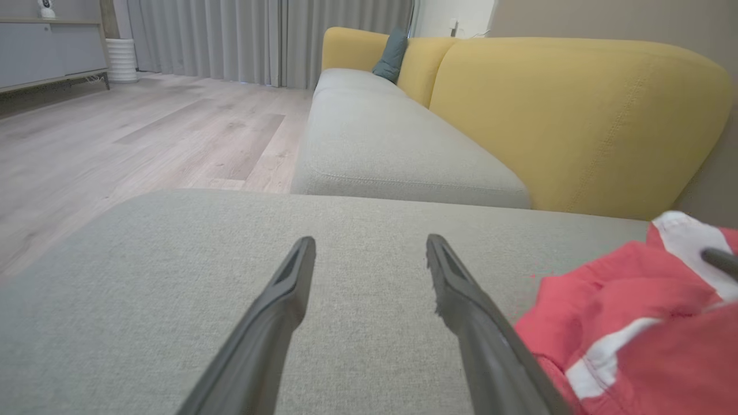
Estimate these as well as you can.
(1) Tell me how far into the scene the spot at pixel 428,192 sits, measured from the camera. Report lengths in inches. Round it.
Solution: Depth: 24 in.
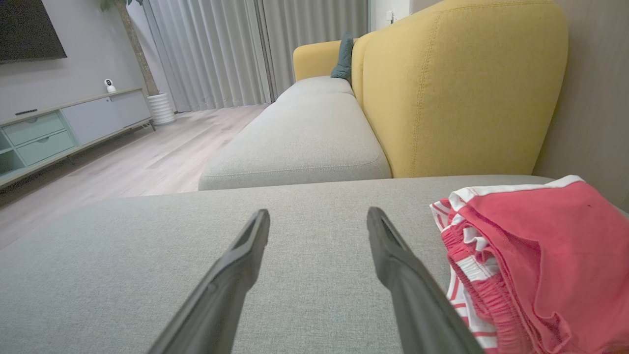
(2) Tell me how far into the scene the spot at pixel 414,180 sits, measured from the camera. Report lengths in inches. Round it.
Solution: Depth: 18 in.
